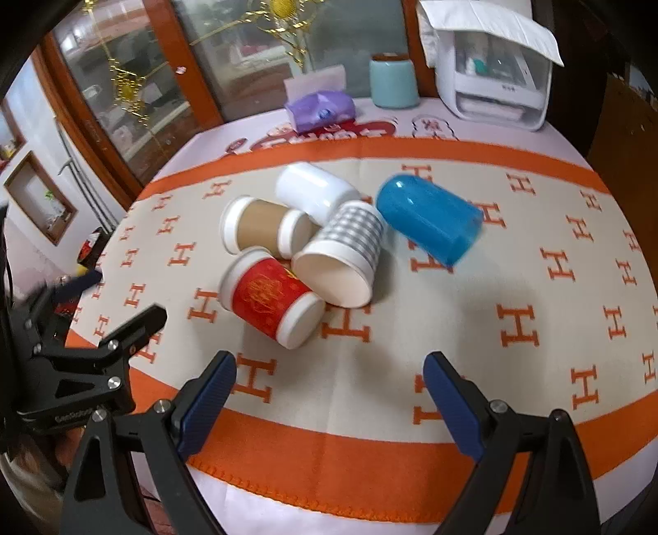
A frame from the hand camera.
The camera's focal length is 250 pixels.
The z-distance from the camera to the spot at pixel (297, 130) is 454 mm.
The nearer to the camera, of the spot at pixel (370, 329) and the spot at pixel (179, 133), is the spot at pixel (370, 329).
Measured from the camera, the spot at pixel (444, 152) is 349 mm away.
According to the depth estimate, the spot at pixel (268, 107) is 633 mm from the camera.
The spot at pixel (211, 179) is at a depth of 446 mm.
